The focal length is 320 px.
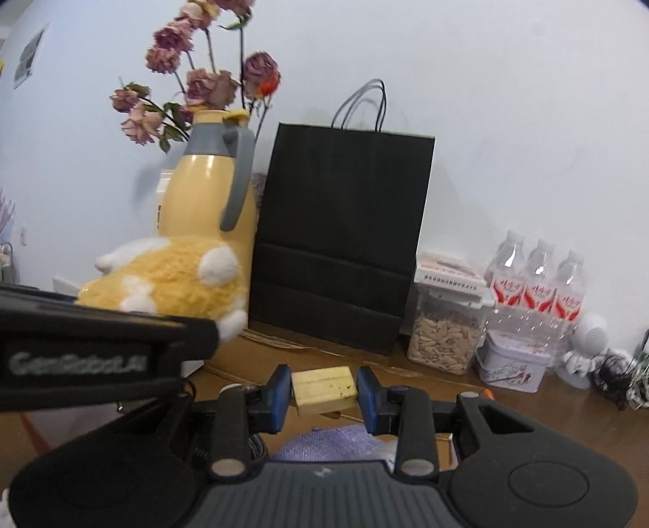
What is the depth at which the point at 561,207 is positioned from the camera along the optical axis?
1.501ft

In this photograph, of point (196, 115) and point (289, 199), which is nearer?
point (196, 115)

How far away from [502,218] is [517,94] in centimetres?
24.0

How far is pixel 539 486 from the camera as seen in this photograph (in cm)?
3.9

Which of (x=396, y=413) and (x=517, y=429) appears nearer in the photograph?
(x=517, y=429)

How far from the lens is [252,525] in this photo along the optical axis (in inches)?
1.44

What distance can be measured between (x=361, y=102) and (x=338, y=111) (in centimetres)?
4.6

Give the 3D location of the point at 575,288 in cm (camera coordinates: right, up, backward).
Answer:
(43.0, -2.9, -42.9)

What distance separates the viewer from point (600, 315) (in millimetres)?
451

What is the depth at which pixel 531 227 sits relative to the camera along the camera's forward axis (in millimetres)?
482

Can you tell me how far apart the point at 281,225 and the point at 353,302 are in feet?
0.545

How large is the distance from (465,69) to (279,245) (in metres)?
0.468

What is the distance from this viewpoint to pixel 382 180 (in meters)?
0.443

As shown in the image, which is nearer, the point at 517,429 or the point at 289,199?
the point at 517,429

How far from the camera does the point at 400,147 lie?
426 mm

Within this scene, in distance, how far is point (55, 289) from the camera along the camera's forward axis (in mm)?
925

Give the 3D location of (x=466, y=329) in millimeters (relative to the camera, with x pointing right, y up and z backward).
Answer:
(200, -88, -415)

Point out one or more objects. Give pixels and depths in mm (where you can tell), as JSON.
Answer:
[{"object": "cardboard box", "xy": [281, 353]}, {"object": "small yellow sponge block", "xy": [324, 387], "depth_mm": 120}]
